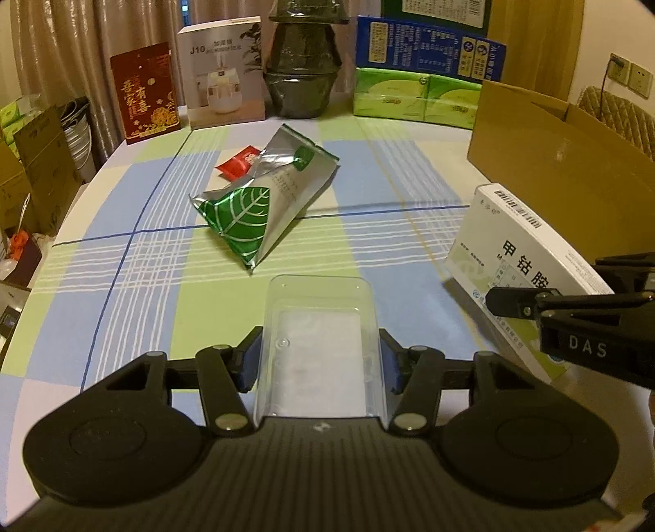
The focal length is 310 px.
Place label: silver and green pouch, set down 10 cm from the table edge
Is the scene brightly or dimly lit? Brightly lit
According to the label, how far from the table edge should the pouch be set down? The pouch should be set down 10 cm from the table edge.
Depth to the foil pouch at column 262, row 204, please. 25.5 cm
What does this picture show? A black robot gripper faces a clear plastic container on a plaid tablecloth, with a green and silver pouch, a small red packet and various boxes around it.
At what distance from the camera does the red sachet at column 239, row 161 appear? 33.0 cm
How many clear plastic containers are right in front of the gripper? There is one clear plastic container in front of the gripper.
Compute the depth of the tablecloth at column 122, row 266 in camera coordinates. 24.3 cm
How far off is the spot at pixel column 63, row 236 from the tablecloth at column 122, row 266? 13.2 cm
